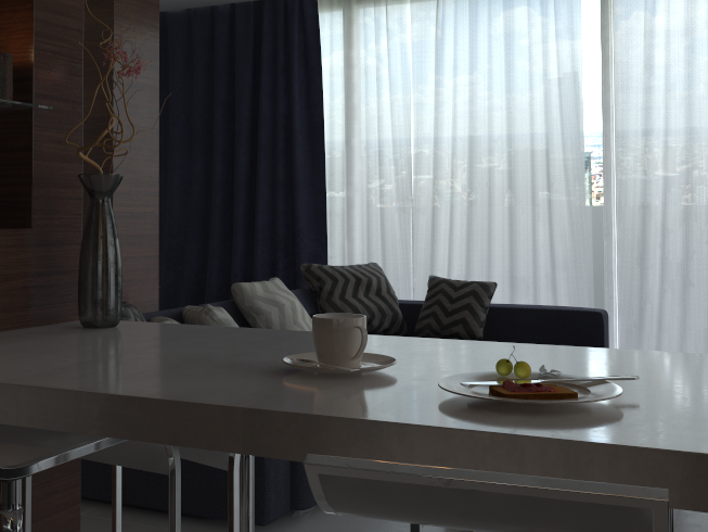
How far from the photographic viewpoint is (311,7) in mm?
6529

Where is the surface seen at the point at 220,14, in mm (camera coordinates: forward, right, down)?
(6765, -962, -1815)

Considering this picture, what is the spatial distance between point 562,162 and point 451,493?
17.0 ft

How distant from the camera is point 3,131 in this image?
2.11m

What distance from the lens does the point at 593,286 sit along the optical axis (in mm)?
6074

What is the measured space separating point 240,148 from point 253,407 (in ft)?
18.5

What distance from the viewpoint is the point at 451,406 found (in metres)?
1.26

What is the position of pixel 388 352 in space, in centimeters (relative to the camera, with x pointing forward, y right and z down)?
(175, 6, 15)

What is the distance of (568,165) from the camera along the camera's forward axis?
597cm

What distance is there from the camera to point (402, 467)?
1040 mm

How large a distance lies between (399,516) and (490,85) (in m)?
5.30

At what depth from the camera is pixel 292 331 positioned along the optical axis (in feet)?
6.74

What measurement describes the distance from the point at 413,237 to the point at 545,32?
61.1 inches

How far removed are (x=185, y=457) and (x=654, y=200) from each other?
178 inches

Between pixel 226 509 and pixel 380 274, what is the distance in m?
2.73

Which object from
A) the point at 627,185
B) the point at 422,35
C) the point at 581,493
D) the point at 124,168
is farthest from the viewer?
the point at 422,35

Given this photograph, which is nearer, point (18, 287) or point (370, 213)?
point (18, 287)

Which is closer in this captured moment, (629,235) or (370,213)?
(629,235)

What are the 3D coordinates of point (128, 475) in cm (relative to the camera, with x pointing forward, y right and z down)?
(329, -77, 71)

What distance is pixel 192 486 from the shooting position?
319 cm

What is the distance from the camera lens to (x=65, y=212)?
2193 millimetres

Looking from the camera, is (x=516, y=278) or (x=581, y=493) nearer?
(x=581, y=493)

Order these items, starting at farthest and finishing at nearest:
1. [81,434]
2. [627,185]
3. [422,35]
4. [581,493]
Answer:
[422,35], [627,185], [81,434], [581,493]
